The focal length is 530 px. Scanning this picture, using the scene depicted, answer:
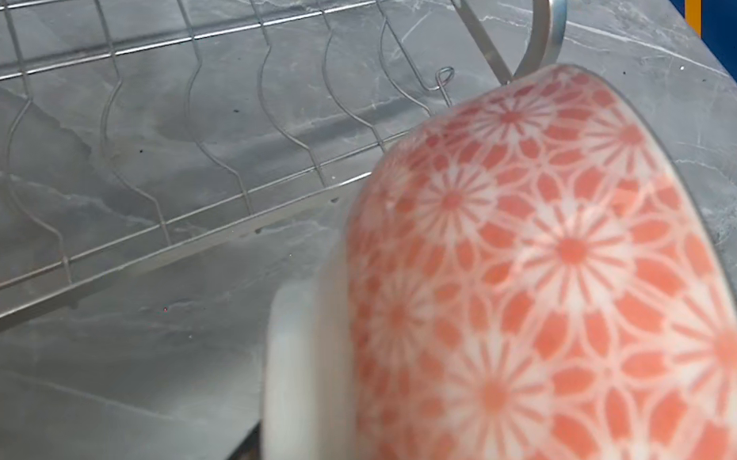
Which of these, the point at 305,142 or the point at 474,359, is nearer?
the point at 474,359

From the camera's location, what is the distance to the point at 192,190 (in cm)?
30.3

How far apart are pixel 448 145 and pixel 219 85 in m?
0.29

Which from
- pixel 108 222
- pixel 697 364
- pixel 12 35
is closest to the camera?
pixel 697 364

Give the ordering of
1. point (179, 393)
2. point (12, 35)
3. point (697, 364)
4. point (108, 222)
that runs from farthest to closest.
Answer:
point (12, 35), point (108, 222), point (179, 393), point (697, 364)

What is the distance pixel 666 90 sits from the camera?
39.6 centimetres

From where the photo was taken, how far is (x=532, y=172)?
6.2 centimetres

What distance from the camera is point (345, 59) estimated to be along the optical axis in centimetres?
35.1

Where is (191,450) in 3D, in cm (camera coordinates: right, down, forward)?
(-6.7, 8.1, 26.1)

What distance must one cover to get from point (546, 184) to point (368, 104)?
0.29 meters

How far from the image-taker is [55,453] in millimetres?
256

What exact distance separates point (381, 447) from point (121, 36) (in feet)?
1.08

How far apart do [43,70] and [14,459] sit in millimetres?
177

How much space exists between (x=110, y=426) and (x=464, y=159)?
0.24m

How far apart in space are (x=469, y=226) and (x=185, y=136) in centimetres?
27.9

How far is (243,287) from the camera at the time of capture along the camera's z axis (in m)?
0.29

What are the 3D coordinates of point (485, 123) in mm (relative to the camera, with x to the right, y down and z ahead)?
(16, -13, 69)

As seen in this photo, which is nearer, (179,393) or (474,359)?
(474,359)

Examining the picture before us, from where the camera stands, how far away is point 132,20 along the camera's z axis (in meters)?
0.34

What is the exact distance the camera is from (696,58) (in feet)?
1.38

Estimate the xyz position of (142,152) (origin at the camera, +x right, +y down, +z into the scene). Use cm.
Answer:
(-11.2, -4.1, 30.8)

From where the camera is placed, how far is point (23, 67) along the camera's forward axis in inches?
12.34

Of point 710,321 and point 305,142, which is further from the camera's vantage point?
point 305,142
